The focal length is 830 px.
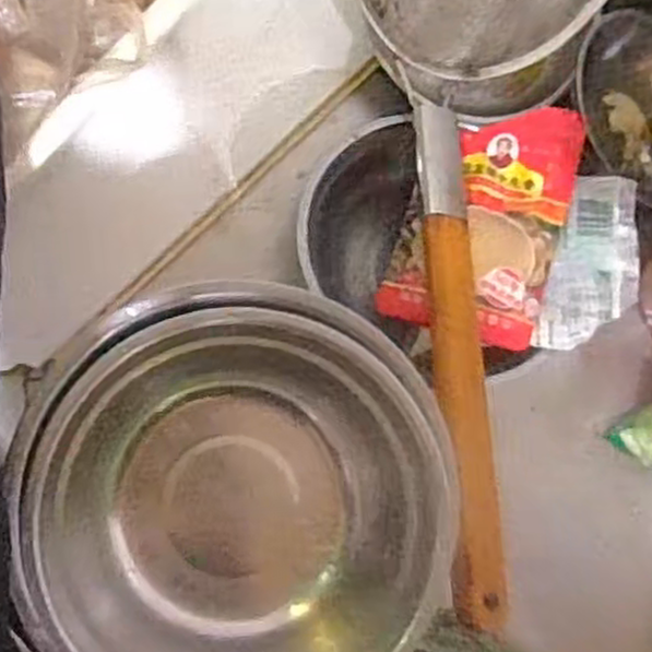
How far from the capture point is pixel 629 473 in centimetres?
71.1

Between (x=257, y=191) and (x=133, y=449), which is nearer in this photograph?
(x=133, y=449)

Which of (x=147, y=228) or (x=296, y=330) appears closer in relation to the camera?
(x=296, y=330)

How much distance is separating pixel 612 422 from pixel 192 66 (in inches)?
18.04

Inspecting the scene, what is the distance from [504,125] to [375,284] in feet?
0.53

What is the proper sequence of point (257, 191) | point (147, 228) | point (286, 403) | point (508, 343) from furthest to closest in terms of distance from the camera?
1. point (147, 228)
2. point (257, 191)
3. point (508, 343)
4. point (286, 403)

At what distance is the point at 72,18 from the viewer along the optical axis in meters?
0.53

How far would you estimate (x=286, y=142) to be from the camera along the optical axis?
70.3 cm

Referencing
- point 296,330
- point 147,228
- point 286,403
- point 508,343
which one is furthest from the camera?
point 147,228

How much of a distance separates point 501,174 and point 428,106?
7.8cm

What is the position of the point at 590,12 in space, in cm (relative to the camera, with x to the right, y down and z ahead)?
(21.7, -26.0, 71.2)

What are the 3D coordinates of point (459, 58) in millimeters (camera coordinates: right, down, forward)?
(109, -224, 707)

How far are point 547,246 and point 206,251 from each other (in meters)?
0.26

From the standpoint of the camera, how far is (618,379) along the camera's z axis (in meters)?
0.72

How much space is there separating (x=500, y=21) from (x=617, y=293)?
0.852 feet

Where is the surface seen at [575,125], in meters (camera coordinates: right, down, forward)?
(0.189, -0.155, 0.660)

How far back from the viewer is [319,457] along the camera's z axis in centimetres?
52.1

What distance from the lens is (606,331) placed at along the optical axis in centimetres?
72.1

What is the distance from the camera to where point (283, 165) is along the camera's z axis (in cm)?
70.0

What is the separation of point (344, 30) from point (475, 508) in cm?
42.1

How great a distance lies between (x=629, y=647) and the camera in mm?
694

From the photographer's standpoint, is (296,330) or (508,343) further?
(508,343)

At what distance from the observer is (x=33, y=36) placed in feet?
1.69
